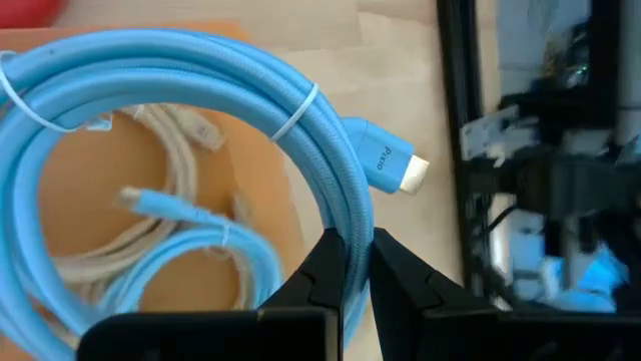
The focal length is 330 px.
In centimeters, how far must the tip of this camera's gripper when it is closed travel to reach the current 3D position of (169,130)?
16.8

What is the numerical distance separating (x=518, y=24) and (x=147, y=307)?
0.672 m

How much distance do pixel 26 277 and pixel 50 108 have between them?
5.6 centimetres

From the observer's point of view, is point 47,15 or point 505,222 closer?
point 47,15

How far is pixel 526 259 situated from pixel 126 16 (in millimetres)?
671

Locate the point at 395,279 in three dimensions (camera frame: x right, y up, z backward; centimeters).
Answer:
(1.6, -2.1, -7.1)

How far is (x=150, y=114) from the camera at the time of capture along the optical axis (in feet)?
0.697

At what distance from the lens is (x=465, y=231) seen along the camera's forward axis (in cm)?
50.5

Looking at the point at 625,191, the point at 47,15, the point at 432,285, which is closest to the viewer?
the point at 432,285

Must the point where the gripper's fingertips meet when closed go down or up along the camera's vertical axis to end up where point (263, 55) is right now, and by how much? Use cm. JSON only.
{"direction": "up", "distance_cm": 5.4}

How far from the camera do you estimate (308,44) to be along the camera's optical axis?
1.041 feet

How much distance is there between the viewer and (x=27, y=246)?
9.7 centimetres

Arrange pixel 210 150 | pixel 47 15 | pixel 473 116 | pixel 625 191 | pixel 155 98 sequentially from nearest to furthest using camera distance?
pixel 155 98, pixel 47 15, pixel 210 150, pixel 625 191, pixel 473 116

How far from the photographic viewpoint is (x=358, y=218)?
0.095 meters

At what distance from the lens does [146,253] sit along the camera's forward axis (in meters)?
0.200

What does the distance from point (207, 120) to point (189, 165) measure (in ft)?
0.120

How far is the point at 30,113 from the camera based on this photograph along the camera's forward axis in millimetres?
84

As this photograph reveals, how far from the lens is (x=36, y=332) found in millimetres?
103

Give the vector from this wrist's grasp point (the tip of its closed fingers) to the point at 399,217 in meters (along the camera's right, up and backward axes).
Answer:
(0.088, -0.024, -0.312)

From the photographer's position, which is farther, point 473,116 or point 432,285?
point 473,116

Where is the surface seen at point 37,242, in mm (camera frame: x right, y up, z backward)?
(-88, -18, -99)

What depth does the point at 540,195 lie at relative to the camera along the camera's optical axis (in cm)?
41.1

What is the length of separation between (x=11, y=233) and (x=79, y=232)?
0.401 ft

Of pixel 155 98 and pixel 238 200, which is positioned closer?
pixel 155 98

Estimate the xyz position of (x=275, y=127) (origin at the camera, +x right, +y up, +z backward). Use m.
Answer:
(-0.013, 0.016, -0.090)

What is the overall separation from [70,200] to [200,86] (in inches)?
6.81

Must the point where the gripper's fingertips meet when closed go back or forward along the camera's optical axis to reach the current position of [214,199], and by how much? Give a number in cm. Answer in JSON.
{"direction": "forward", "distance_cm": 13.8}
